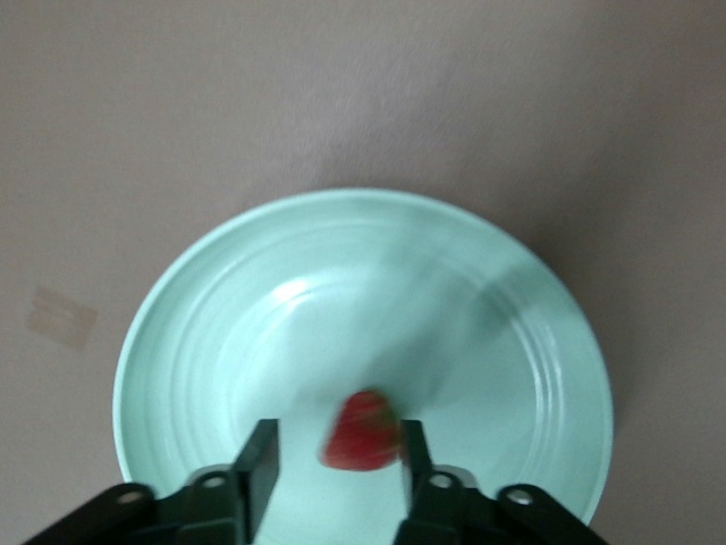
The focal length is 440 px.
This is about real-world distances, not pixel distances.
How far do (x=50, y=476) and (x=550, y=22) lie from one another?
301mm

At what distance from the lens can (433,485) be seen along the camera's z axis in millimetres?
113

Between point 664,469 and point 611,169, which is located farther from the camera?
point 664,469

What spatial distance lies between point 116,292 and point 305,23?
0.140 metres

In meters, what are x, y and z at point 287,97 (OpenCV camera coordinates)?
(-0.032, -0.072, 0.175)

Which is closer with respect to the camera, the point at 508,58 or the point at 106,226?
the point at 508,58

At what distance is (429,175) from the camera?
17.7cm

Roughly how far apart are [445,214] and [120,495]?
0.416ft

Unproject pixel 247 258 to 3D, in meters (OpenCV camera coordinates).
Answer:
(-0.047, -0.008, 0.175)

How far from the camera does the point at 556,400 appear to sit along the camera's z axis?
0.177 m

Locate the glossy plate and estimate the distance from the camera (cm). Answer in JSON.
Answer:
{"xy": [204, 329], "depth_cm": 18.4}

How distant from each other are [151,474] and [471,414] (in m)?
0.139

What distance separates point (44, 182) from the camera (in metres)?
0.187

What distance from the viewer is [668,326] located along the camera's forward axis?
0.182 m

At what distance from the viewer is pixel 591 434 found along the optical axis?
17.1cm

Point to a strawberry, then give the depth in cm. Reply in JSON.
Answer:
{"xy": [362, 432], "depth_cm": 18.0}

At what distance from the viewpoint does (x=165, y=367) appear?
7.20 inches

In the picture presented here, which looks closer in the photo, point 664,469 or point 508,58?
point 508,58

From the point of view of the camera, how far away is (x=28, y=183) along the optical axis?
0.617 ft
